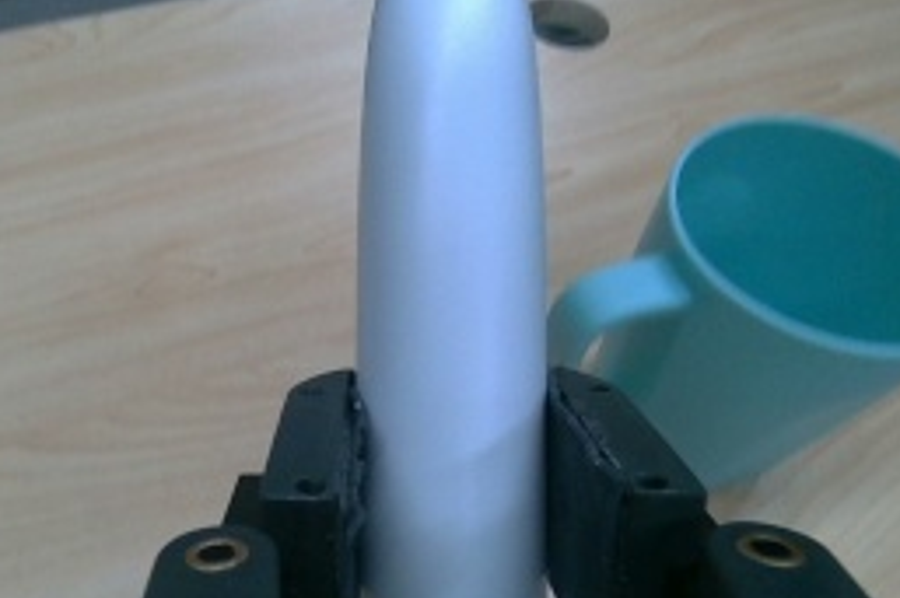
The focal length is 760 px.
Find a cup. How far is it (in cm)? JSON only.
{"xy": [807, 278], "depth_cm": 25.5}
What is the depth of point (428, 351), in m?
0.089
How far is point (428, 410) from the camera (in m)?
0.089
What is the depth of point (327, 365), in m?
0.286
